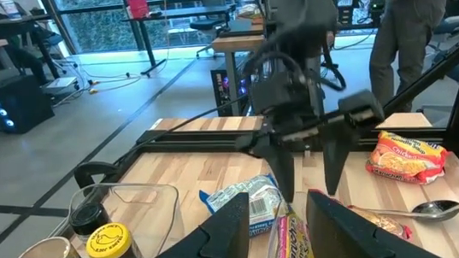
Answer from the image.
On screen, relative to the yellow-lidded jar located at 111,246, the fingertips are higher.
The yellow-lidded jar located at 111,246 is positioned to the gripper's left.
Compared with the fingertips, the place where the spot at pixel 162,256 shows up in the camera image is lower.
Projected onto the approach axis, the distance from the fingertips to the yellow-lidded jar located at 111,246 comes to 16.4 cm.
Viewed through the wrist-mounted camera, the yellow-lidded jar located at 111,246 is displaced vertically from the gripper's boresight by 15.0 cm down.
